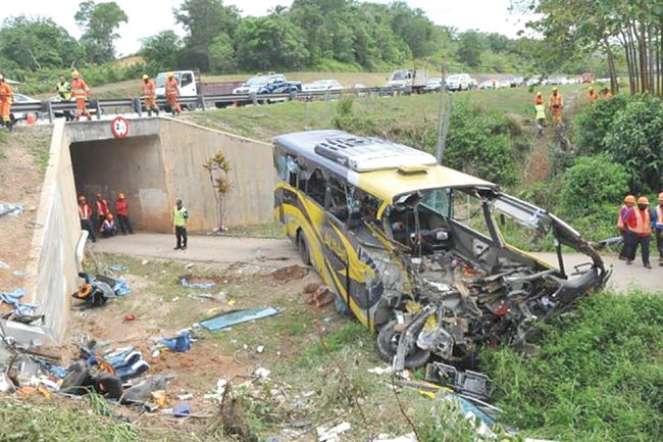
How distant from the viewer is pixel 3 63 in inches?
1845

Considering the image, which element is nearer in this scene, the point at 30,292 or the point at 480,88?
the point at 30,292

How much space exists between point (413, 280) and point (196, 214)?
1365cm

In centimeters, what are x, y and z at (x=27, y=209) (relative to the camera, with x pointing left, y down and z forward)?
(619, -23, 1252)

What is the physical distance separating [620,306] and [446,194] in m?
3.29

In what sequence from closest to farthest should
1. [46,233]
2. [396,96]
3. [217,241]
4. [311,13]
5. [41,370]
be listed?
[41,370]
[46,233]
[217,241]
[396,96]
[311,13]

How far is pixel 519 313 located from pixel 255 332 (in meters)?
4.62

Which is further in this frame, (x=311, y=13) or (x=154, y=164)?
(x=311, y=13)

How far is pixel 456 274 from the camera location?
9.49 metres

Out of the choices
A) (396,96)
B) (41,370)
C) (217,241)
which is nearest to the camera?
(41,370)

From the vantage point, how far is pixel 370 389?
714 cm

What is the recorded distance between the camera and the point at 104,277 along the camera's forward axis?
13734mm

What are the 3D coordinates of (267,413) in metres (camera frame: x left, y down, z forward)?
(0.68, 2.05, 6.55)

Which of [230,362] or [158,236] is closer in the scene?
[230,362]

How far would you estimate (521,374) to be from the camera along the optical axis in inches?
294

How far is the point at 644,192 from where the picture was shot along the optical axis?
15.7 meters

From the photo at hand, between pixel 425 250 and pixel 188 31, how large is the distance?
5477cm

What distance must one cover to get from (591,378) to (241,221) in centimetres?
1540

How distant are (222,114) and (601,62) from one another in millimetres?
17136

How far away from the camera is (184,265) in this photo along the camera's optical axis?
15258 mm

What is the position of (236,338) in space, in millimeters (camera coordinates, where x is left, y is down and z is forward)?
(1610, 1980, 10406)

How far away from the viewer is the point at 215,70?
183ft

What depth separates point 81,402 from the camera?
5.67 metres
